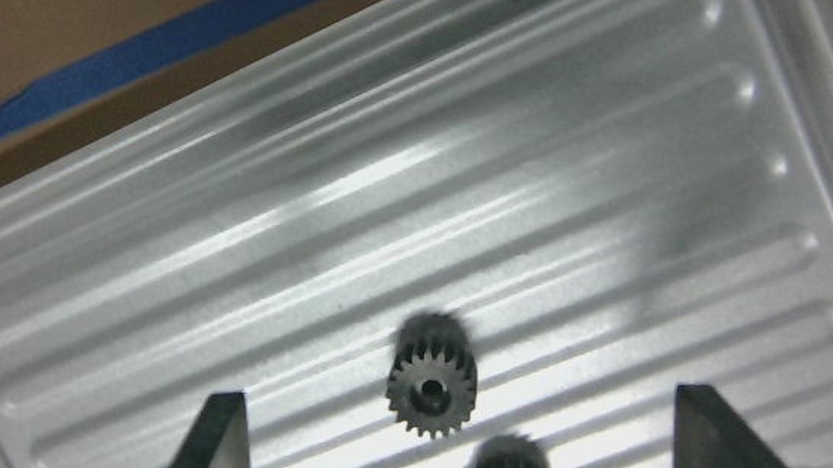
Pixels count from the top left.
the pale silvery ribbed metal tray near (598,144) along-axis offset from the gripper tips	0.9 cm
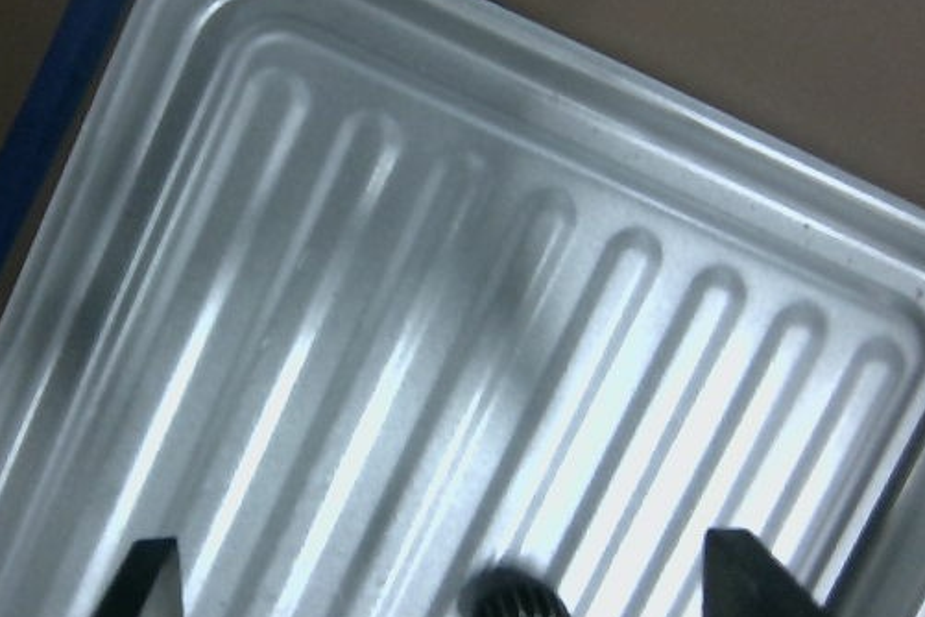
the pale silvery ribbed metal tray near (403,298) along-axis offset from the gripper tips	2.3 cm
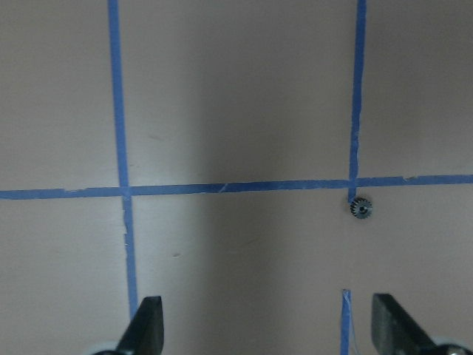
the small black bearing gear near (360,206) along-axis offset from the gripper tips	20.3 cm
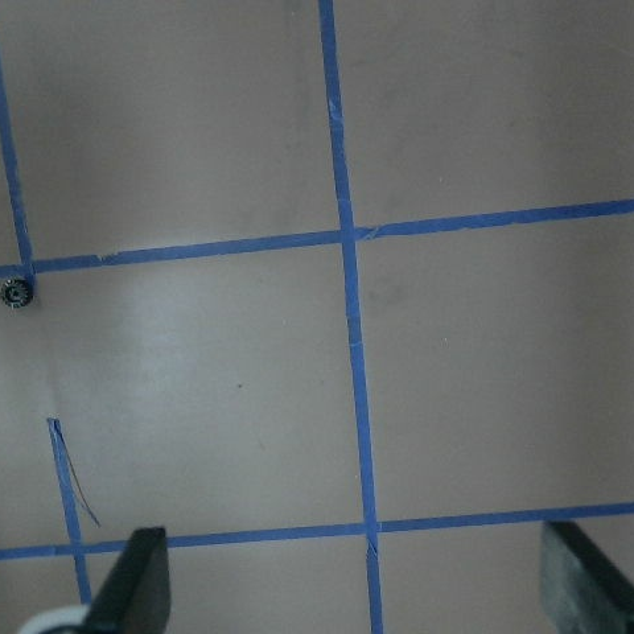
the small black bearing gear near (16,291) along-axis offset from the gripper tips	31.4 cm
